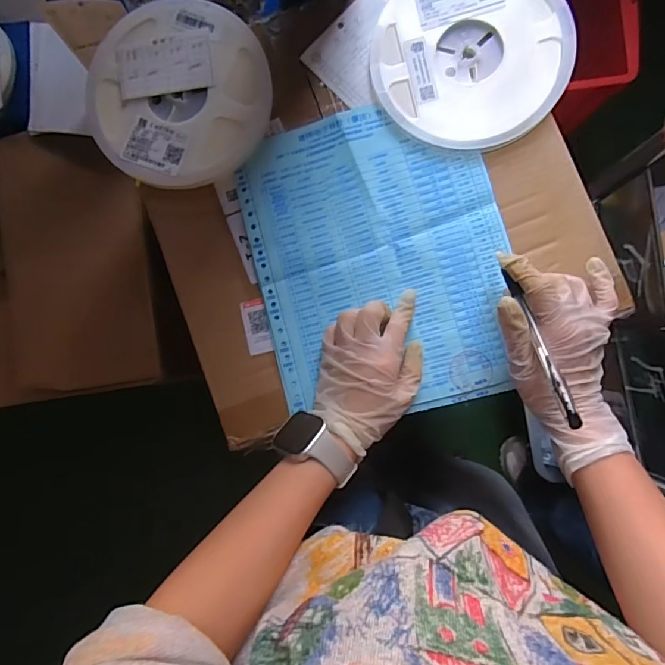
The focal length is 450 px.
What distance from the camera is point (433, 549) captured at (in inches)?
10.35

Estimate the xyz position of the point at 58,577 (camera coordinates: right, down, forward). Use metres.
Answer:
(-0.233, 0.207, 0.368)

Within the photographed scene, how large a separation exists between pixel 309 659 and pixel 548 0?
0.533 meters

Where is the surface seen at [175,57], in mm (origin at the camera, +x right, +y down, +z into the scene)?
(-150, -262, 426)

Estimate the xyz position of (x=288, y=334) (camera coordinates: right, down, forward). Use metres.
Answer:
(-0.042, 0.002, 0.421)

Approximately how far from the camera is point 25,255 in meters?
0.590

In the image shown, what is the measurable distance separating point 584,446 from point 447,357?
0.123 m

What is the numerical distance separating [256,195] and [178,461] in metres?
0.516

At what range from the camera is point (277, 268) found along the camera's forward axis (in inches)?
16.76

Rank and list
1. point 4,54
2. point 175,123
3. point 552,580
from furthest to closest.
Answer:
1. point 4,54
2. point 175,123
3. point 552,580

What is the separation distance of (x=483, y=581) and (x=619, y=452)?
0.486 ft

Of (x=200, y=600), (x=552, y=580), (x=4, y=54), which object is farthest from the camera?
(x=4, y=54)

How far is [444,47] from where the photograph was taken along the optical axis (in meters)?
0.431

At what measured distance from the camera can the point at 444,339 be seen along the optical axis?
16.22 inches

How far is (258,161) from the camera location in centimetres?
43.6

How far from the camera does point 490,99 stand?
0.423 m

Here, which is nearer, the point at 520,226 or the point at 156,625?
the point at 156,625

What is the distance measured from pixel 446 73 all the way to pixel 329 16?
5.03 inches

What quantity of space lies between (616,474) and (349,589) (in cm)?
21.2

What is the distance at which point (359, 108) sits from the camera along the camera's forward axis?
0.436 m

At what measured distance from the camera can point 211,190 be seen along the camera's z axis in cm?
43.5

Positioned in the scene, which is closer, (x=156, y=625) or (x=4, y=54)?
(x=156, y=625)
